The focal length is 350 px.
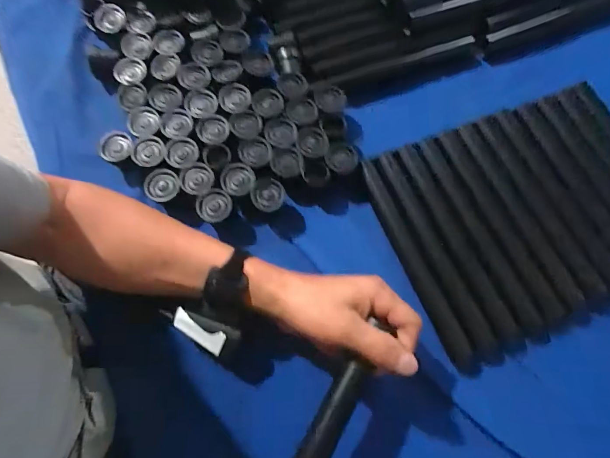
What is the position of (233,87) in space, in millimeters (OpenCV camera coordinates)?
(-83, -163, 406)

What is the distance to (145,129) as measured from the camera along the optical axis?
15.30 inches

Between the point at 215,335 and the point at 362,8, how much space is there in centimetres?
44.2

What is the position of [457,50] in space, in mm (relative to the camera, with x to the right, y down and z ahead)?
(195, -228, 449)

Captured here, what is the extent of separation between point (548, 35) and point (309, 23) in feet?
1.027

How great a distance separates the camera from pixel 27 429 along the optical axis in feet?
0.969

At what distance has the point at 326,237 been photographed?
0.380 metres

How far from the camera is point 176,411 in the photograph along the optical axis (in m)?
0.457

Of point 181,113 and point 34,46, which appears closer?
point 181,113

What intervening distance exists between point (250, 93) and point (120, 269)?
234 mm

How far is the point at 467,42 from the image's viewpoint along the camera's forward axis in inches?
17.64

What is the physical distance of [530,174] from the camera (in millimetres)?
407

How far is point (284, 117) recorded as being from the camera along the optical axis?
0.395 metres

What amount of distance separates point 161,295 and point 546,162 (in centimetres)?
44.7

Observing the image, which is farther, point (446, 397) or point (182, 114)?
point (182, 114)

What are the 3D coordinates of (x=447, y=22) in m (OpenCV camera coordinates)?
(0.182, -0.264, 0.448)

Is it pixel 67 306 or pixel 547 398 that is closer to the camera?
pixel 547 398

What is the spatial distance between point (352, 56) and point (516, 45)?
21.6 cm

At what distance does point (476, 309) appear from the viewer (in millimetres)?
361

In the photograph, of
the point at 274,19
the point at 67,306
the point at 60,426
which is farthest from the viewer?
the point at 274,19

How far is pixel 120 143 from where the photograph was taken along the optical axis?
0.383 metres

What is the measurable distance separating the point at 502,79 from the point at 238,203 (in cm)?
37.7

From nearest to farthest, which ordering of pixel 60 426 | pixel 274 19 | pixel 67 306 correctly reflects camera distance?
1. pixel 60 426
2. pixel 67 306
3. pixel 274 19
